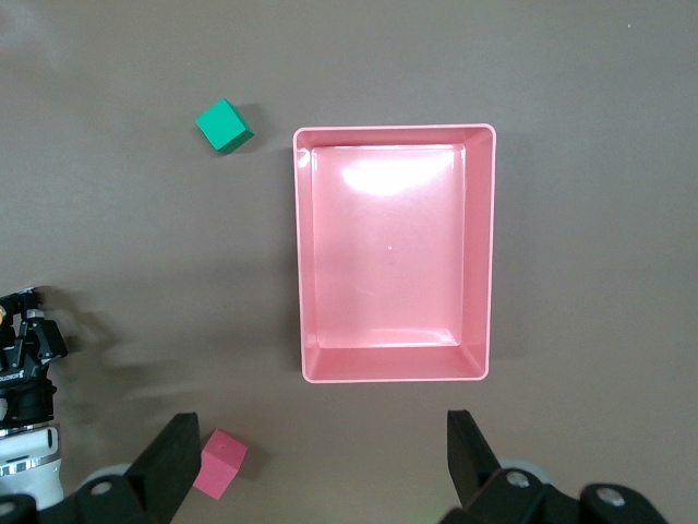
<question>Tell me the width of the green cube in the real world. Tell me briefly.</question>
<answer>My estimate is 5.2 cm.</answer>
